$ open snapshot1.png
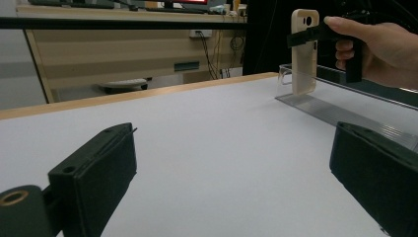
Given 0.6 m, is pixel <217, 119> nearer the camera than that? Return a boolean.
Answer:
True
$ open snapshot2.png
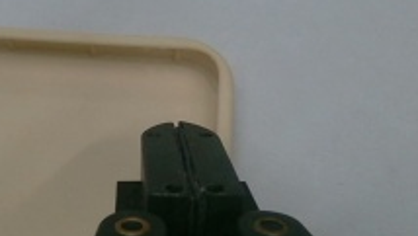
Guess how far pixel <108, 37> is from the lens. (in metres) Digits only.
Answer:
0.136
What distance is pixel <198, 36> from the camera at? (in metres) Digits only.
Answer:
0.141
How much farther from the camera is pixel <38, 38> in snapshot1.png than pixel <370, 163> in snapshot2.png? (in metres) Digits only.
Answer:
0.976
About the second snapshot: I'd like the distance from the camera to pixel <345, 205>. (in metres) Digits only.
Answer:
0.120
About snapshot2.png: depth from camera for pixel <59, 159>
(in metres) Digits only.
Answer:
0.116
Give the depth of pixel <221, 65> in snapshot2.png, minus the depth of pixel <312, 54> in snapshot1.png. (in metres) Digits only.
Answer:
-0.311
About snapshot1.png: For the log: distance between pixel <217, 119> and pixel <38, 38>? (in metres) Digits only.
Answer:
1.235
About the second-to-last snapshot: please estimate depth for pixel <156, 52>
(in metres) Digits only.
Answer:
1.456
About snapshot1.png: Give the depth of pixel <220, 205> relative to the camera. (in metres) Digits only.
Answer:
0.209
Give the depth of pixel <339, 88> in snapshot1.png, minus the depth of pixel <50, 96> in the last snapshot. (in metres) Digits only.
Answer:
0.304
